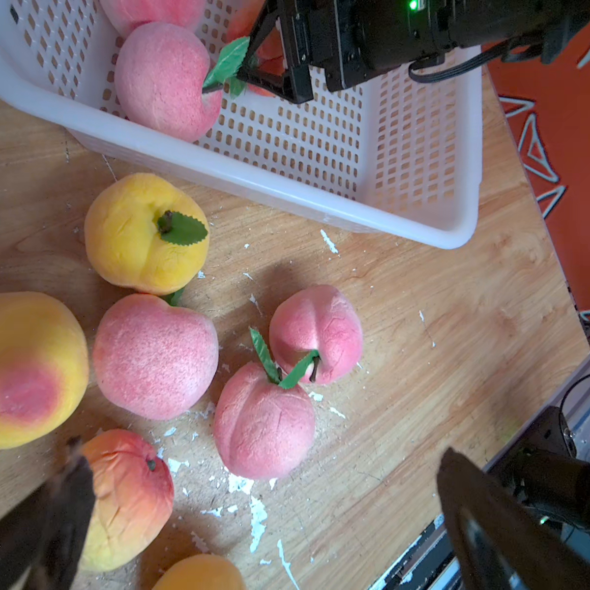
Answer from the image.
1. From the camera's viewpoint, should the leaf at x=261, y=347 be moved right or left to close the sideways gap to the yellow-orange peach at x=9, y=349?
left
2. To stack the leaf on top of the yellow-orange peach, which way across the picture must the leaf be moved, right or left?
left
